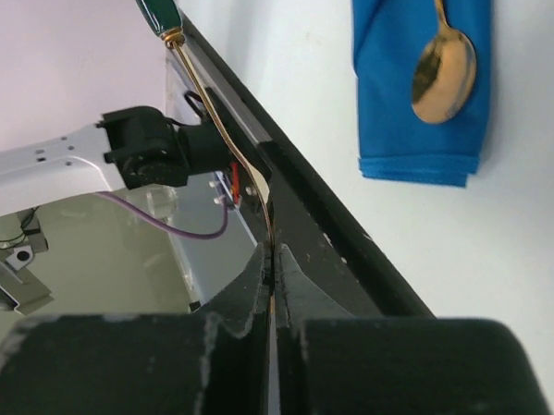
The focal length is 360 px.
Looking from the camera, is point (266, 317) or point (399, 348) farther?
point (266, 317)

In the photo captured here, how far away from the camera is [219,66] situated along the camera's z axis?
481 millimetres

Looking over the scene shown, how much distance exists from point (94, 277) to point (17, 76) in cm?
95.6

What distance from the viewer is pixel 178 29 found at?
124 mm

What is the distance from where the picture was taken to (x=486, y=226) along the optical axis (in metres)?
0.199

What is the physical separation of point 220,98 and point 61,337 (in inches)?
19.05

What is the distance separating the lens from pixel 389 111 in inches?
8.60

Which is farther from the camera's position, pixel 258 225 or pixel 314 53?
pixel 258 225

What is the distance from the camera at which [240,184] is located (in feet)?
1.505

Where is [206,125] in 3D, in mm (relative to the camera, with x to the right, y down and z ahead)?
(-88, -103, 452)

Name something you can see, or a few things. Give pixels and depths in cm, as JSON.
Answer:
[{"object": "gold-headed spoon", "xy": [444, 65], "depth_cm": 18.6}, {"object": "gold spoon", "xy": [421, 84], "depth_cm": 19.9}]

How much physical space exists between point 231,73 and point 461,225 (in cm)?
34.3

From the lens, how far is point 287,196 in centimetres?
37.9

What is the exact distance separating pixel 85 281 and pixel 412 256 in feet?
4.553

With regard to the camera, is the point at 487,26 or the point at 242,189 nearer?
the point at 487,26

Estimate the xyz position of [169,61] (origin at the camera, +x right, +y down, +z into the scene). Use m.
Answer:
(-0.197, -0.268, 0.658)

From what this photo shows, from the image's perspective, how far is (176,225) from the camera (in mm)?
900

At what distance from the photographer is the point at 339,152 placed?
297 mm
